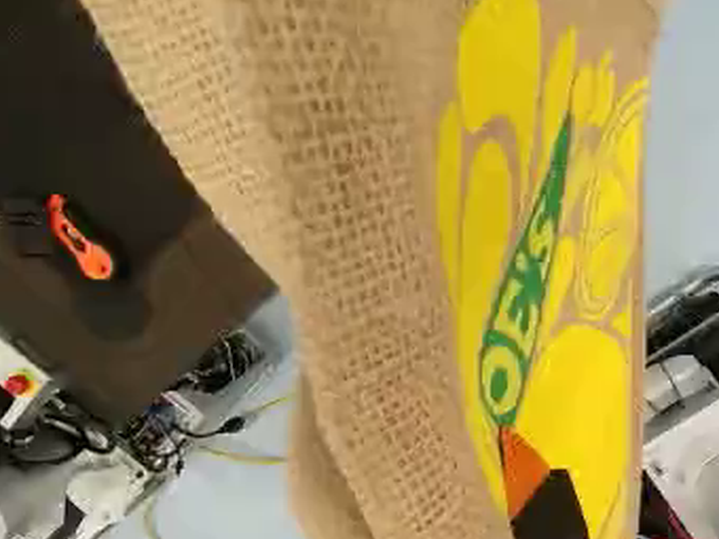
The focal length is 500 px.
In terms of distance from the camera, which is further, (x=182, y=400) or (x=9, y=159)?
(x=182, y=400)

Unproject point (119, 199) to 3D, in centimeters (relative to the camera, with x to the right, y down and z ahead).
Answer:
(-25.6, -6.9, 68.5)

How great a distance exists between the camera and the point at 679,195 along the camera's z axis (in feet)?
3.470

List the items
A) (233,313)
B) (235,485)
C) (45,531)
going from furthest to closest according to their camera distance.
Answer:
(235,485)
(45,531)
(233,313)

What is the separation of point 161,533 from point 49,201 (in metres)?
1.233

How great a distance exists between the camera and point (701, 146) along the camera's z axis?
1.036 metres

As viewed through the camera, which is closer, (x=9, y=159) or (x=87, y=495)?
(x=9, y=159)

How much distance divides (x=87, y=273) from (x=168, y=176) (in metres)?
0.147

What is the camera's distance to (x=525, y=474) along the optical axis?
14.1 cm

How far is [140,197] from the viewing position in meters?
0.679

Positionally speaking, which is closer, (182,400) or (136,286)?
(136,286)

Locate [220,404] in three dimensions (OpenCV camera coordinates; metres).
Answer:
(-0.260, 0.267, 1.059)

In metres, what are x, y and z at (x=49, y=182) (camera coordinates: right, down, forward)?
(-0.331, -0.087, 0.703)

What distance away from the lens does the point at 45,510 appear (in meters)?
0.918

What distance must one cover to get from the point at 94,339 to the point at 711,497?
0.823m

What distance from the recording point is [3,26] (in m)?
0.689

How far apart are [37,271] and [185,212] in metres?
0.200

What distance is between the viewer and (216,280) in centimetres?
67.0

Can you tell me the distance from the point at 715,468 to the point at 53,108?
0.911m

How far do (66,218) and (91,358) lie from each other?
0.555ft

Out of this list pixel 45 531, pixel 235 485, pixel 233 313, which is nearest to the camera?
pixel 233 313

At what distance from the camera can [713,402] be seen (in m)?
0.587

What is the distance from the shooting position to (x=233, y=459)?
1470 mm
